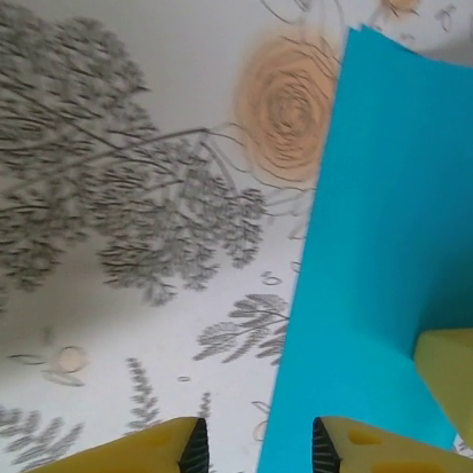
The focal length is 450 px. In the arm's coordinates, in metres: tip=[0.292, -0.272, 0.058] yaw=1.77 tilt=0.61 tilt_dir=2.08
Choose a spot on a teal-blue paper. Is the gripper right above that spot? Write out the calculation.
Teal-blue paper: at (438, 150)
Where the gripper would land: (177, 359)
Offset right in the picture ≈ 0.094 m
Offset up in the picture ≈ 0.057 m
Picture right, in the arm's axes = (cos(yaw), sin(yaw)) = (cos(1.77), sin(1.77)) = (-0.198, 0.980)
Picture up, in the arm's axes = (-sin(yaw), cos(yaw)) = (-0.980, -0.198)
Move = offset right × picture right + offset up × picture up = 0.094 × (-0.198, 0.980) + 0.057 × (-0.980, -0.198) = (-0.074, 0.081) m
New position = tip + move = (0.292, -0.272) + (-0.074, 0.081) = (0.218, -0.191) m
Distance to move = √((-0.074)² + 0.081²) = 0.110 m
Lined up (within 0.02 m)? 0.110 ≥ 0.02, so no
